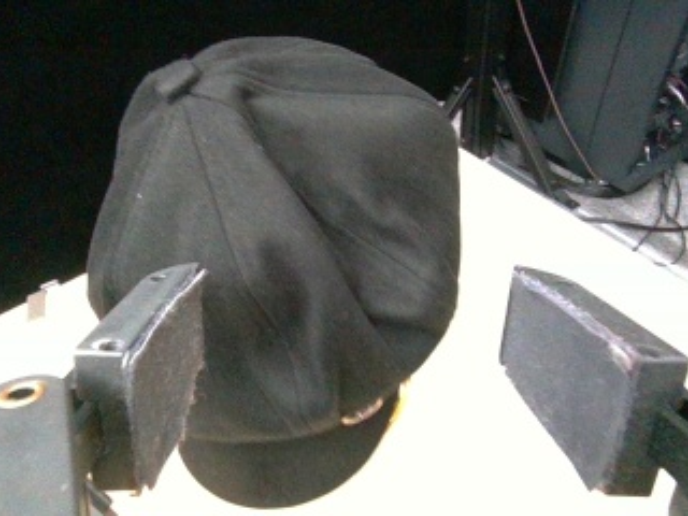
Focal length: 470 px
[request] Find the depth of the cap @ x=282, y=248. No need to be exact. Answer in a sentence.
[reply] The cap @ x=282, y=248 has a depth from the camera of 18 cm.
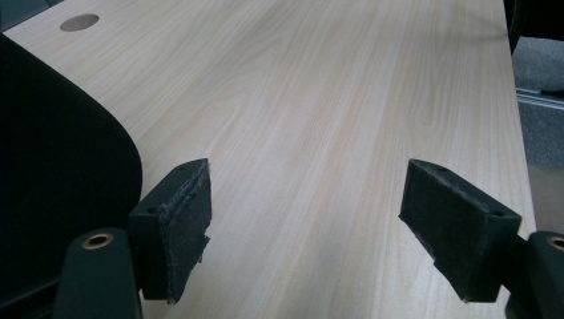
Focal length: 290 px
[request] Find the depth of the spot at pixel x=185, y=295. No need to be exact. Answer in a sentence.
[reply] The spot at pixel x=185, y=295 has a depth from the camera of 17 cm.
